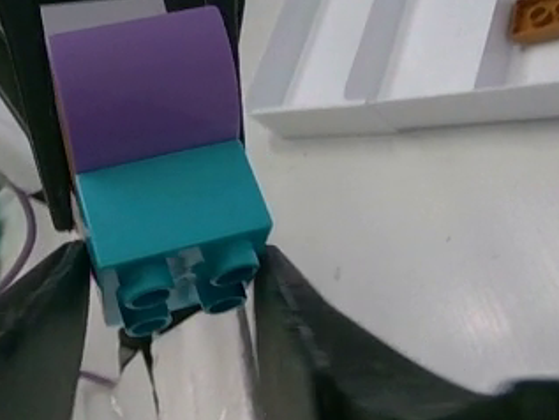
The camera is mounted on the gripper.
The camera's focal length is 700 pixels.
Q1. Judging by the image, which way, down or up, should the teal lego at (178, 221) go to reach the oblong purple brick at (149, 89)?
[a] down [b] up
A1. b

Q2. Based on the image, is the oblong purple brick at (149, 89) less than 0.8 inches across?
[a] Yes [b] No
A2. b

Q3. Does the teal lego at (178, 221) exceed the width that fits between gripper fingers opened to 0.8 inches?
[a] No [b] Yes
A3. b

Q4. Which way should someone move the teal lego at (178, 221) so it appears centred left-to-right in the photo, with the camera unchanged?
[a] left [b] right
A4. b

